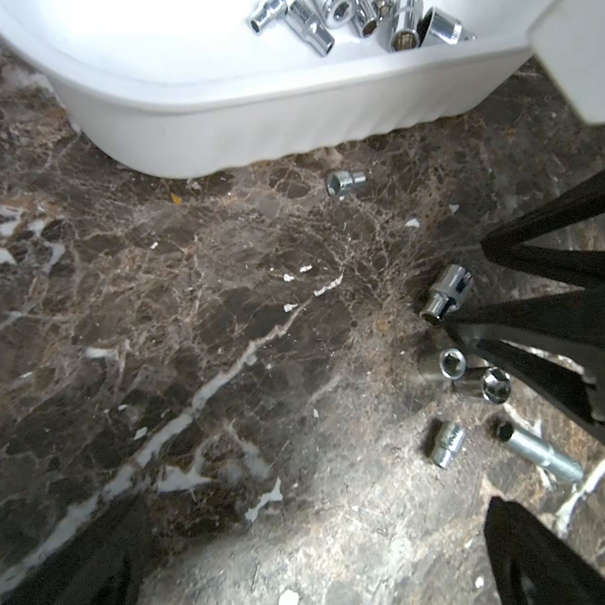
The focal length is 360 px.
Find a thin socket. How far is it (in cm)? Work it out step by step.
Pixel: (523, 444)
Edge pixels: (497, 428), (583, 477)
Apparent size = sqrt((583 - 497)^2 + (477 - 428)^2) = 99 px
Physical size: about 5.0 cm
Depth = focal length * physical size / apparent size = 360 * 5.0 / 99 = 18.2 cm
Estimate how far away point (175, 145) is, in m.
0.13
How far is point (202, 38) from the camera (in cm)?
17.1
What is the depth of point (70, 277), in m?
0.14
